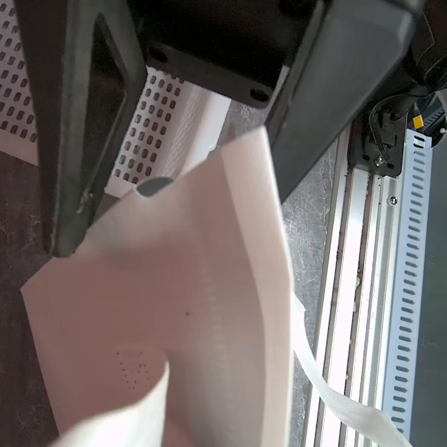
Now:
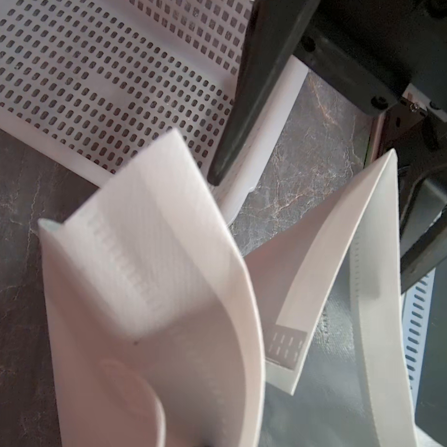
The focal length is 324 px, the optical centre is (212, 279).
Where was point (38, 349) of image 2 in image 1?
[23, 345]
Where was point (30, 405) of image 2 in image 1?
[24, 400]
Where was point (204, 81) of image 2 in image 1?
hidden
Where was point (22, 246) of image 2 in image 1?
out of view
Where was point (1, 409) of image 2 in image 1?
out of view
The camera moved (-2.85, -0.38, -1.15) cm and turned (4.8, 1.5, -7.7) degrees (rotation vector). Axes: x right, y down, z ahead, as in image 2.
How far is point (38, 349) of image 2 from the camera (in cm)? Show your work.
In image 1: (23, 345)
Lens distortion: small
Corrected for the turn = (23, 345) rotated by (-4.8, -1.5, 7.7) degrees = (-1, 347)
Parallax in x = -1 - 38 = -39 px
Pixels from centre = -1 - 212 = -213 px
Depth = (focal length · move right - pixels from centre · move ahead) / parallax = (324 · (-2.85) - (-213) · (-1.15)) / (-39) = (-923.4 - 244.95) / (-39) = -1168.35 / (-39) = 30.0 cm
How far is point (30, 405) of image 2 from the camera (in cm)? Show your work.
In image 1: (24, 400)
Lens distortion: small, but non-square pixels can throw off triangulation
Depth ≈ 29.5 cm
